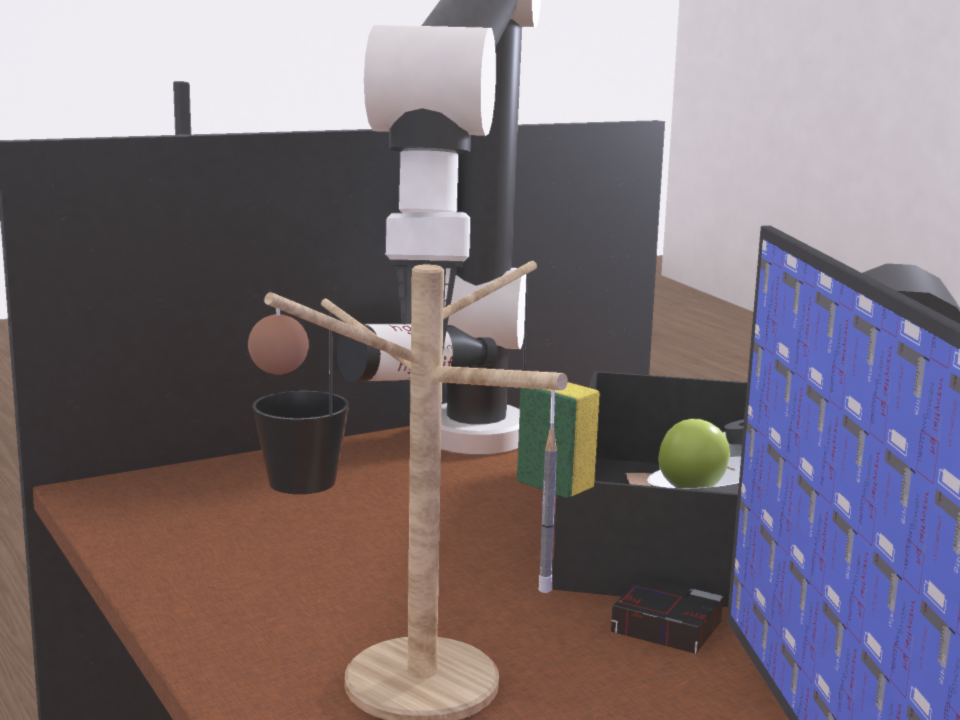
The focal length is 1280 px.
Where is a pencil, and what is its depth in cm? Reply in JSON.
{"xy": [548, 513], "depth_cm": 97.6}
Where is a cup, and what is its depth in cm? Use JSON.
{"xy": [301, 441], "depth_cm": 113.2}
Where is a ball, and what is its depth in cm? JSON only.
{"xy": [278, 344], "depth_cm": 89.7}
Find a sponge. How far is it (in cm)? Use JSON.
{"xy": [568, 437], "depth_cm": 111.6}
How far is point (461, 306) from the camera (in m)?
1.05
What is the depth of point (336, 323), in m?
0.95
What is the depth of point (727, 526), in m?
1.26
